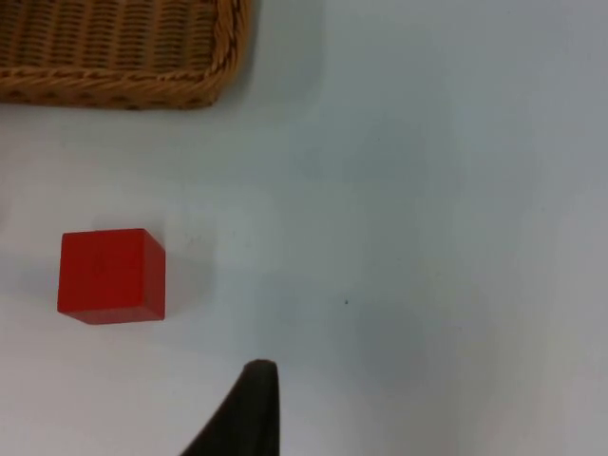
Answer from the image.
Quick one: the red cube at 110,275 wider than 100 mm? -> no
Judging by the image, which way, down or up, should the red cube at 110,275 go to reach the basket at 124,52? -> up
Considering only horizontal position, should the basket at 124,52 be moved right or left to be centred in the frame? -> right
